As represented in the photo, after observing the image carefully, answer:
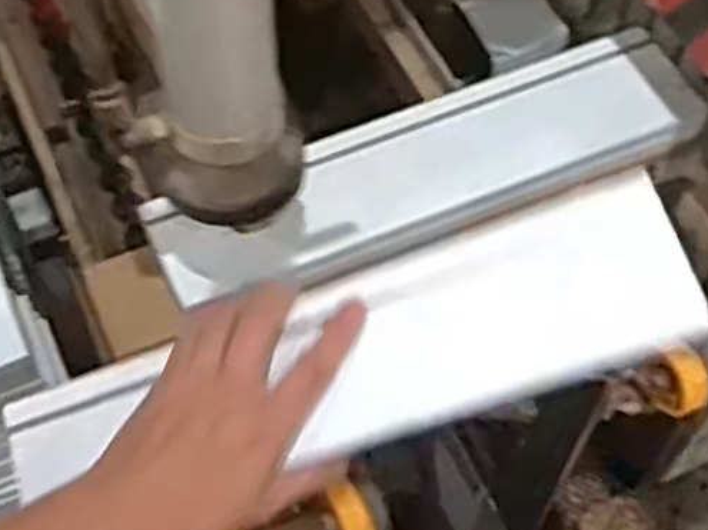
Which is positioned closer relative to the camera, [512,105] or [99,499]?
[99,499]

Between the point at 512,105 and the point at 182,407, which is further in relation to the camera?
the point at 512,105

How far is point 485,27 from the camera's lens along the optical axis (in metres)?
0.683

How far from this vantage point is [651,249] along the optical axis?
0.492 m

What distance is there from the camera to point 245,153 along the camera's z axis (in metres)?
0.512

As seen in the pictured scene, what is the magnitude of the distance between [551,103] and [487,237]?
17.0 centimetres

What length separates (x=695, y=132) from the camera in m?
0.662

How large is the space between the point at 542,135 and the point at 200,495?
32.6 cm

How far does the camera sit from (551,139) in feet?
2.120

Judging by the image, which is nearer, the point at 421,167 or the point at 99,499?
the point at 99,499

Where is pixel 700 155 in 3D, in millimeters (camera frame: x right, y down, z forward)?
(222, -70, 686)

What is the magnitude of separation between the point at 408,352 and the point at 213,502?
12.0 centimetres

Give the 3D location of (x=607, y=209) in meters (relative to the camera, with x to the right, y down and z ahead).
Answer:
(0.121, -0.026, 0.504)

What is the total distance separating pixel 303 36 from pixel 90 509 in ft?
2.303

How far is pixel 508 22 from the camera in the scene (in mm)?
683

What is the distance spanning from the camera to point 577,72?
2.199ft

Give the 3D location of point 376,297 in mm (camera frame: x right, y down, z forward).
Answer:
(11, 17, 514)

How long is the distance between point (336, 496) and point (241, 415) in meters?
0.114

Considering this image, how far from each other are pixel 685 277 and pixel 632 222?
3.6 cm

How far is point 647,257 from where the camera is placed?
0.491 m

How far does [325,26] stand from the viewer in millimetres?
1044
